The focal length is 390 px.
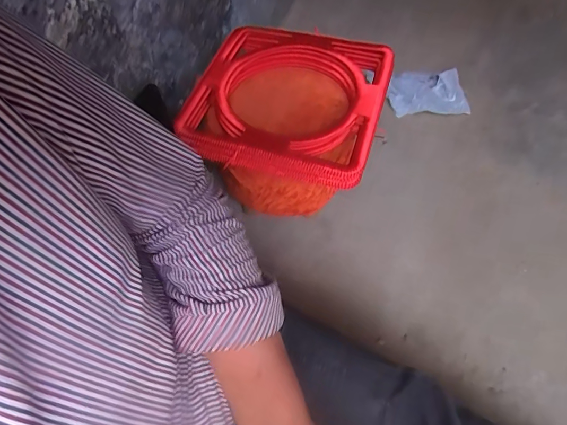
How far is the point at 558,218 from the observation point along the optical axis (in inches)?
33.22

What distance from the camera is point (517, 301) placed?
0.77 metres

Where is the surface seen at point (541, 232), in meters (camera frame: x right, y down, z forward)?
(0.549, 0.043, 0.828)

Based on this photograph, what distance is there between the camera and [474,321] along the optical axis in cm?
76.2

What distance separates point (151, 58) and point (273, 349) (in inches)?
24.51

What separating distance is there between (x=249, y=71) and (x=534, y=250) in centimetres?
70.1

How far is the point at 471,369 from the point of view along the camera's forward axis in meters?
0.73

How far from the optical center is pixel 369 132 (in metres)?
0.65

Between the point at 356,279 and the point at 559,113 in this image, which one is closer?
the point at 356,279

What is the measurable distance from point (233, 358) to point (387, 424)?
0.531ft

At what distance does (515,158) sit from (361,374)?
90.7 centimetres

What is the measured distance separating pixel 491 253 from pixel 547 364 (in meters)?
0.23

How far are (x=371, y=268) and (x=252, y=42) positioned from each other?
550mm

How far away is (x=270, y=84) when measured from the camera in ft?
2.58

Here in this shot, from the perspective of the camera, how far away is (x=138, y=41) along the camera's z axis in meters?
0.69

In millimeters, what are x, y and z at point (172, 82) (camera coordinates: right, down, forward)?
(-226, -265, 795)

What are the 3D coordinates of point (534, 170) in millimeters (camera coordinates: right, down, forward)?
(646, -107, 1001)

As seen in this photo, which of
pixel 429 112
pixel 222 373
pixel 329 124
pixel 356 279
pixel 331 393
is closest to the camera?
pixel 222 373

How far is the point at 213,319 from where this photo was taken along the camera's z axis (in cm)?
31.0

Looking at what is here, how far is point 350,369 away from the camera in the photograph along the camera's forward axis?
0.37 metres

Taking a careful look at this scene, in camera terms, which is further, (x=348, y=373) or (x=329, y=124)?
(x=329, y=124)

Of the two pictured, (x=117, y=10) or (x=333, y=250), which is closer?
(x=117, y=10)

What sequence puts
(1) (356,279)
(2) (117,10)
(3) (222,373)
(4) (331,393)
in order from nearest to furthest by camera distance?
1. (3) (222,373)
2. (4) (331,393)
3. (2) (117,10)
4. (1) (356,279)
